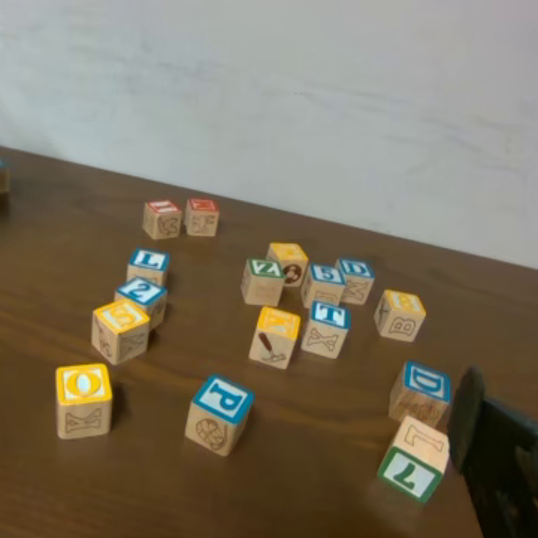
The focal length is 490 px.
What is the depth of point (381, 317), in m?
0.43
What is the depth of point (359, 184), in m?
0.59
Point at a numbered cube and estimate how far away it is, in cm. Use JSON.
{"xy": [223, 401], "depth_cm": 28.3}
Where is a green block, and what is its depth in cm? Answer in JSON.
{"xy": [405, 471], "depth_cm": 28.4}
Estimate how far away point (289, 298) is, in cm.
44.9
